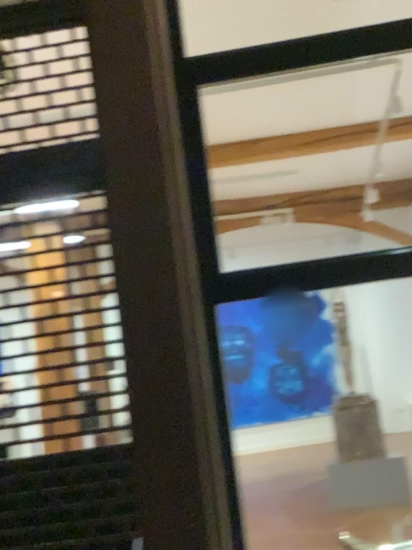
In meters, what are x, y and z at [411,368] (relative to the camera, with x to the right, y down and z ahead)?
(0.73, 0.33, 3.07)

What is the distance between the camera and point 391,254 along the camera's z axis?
123 inches

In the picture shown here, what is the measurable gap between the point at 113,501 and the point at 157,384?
47cm

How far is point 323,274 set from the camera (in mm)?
3132

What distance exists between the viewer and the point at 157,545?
2.93 meters

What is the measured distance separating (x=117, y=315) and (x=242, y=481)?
2.38 ft

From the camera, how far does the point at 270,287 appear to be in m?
3.14

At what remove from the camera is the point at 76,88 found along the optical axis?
3.22 m

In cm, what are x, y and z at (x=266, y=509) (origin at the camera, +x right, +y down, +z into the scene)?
(21, 82, 308)

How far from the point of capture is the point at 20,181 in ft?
10.9

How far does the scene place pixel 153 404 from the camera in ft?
9.78

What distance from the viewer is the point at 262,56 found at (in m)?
3.24

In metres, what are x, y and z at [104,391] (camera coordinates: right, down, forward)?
(-0.36, 0.42, 3.19)

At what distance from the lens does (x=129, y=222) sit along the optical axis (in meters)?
3.07
